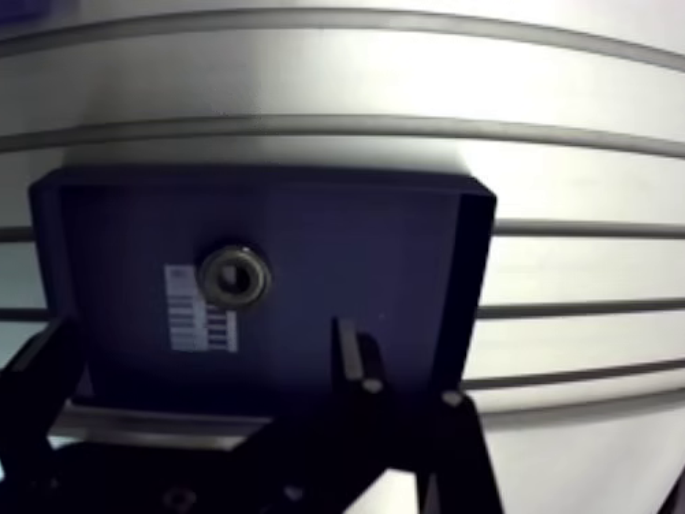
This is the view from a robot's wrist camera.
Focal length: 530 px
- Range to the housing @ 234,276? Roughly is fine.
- 0.25 metres
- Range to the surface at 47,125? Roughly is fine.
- 0.22 metres
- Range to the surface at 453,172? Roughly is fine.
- 0.25 metres
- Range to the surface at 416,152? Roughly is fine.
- 0.24 metres
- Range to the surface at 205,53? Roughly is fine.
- 0.22 metres
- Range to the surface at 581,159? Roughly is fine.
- 0.25 metres
